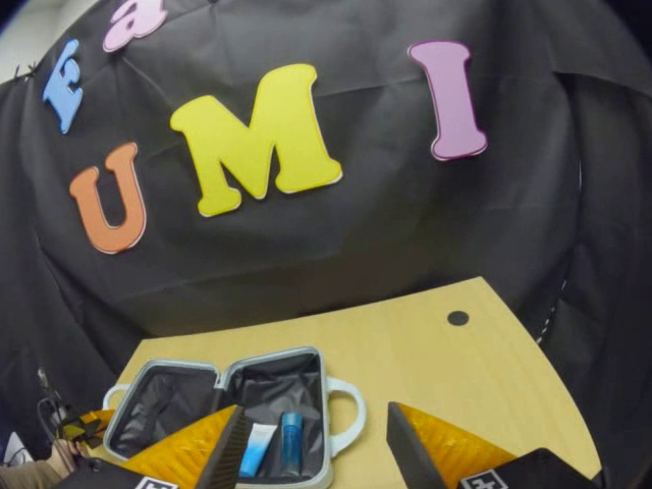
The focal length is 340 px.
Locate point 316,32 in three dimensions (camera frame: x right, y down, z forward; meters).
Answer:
(-0.017, -0.553, 0.582)

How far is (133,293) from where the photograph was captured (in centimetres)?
88.3

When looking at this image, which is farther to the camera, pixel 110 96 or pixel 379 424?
pixel 110 96

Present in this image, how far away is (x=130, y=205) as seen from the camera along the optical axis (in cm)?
78.2

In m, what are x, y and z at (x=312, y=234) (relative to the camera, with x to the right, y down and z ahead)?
(-0.031, -0.026, 0.741)

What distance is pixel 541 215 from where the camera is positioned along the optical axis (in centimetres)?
70.7

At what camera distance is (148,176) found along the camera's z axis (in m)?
0.74

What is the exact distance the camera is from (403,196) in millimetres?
699

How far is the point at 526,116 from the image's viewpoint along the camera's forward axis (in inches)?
24.88

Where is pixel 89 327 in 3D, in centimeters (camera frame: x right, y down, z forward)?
(-92.7, 34.9, 96.6)

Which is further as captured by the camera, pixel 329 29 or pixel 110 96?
pixel 110 96

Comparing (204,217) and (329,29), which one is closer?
(329,29)

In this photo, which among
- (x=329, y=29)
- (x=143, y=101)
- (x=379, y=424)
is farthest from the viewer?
(x=143, y=101)

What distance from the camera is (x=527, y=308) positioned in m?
0.81

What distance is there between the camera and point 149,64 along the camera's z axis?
2.053ft

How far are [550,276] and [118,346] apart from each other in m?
1.51

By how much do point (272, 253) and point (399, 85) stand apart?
538 millimetres

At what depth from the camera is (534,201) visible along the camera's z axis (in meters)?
0.70

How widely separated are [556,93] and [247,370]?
1102 mm

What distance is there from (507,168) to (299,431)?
782 mm

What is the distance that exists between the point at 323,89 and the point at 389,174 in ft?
0.85

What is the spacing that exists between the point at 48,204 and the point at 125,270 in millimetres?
438

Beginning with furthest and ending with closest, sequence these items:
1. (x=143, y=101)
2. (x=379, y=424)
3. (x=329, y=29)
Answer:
(x=143, y=101)
(x=329, y=29)
(x=379, y=424)
